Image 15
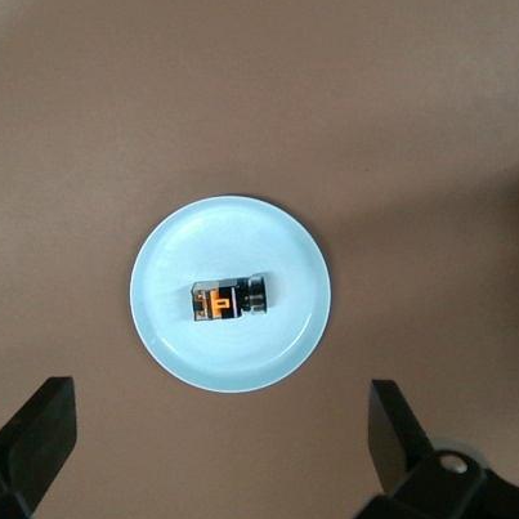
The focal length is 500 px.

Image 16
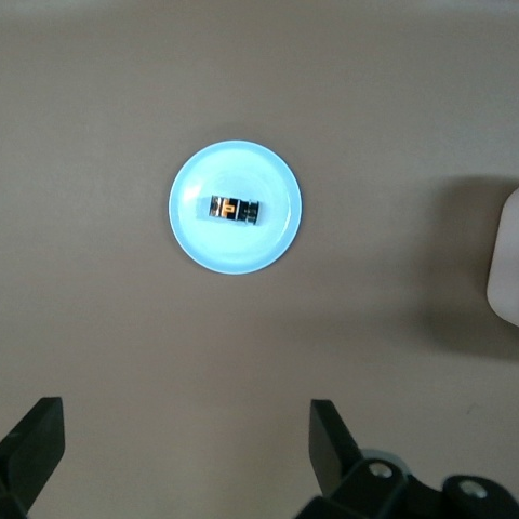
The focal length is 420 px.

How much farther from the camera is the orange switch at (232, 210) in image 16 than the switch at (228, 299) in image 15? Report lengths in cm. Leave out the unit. 12.9
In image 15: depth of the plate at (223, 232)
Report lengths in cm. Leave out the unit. 46.6
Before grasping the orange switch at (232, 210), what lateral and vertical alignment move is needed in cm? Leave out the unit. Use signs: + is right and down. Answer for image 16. [3.7, -9.9]
